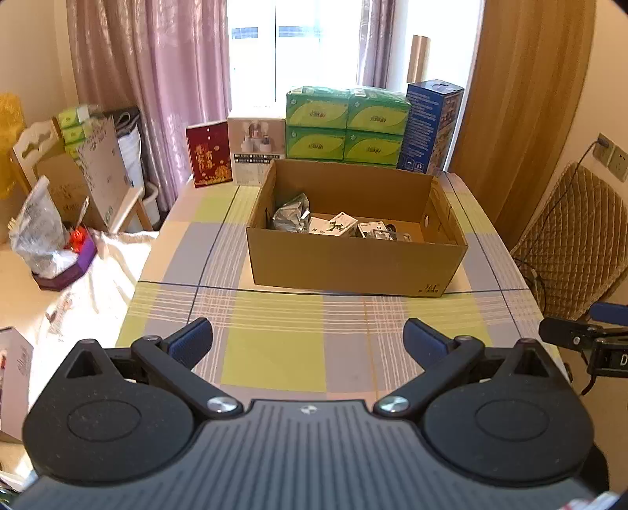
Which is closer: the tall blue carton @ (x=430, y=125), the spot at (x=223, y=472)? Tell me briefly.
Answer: The spot at (x=223, y=472) is closer to the camera.
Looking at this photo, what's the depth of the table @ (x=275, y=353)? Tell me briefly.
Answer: I'd estimate 39.5 centimetres.
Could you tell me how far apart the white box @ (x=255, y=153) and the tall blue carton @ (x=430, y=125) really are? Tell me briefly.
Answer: Roughly 39.1 centimetres in a straight line.
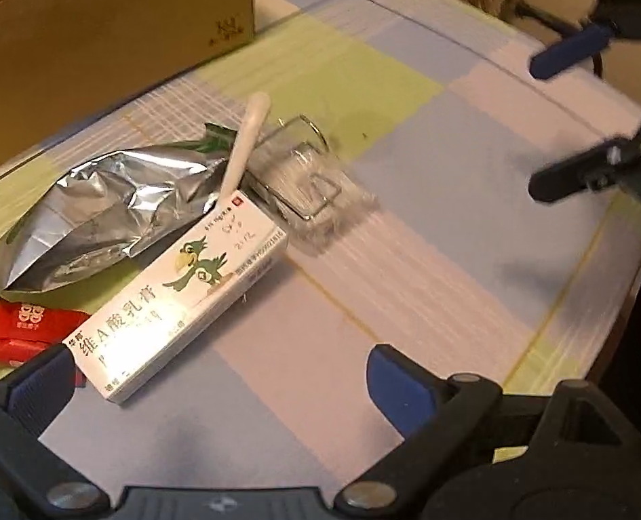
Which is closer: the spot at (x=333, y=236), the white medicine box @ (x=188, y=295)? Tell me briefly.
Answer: The white medicine box @ (x=188, y=295) is closer to the camera.
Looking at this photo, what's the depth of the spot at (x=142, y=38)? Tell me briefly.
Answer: I'd estimate 33.7 centimetres.
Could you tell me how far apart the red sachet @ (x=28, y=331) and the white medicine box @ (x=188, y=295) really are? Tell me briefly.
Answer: Roughly 9.0 centimetres in a straight line.
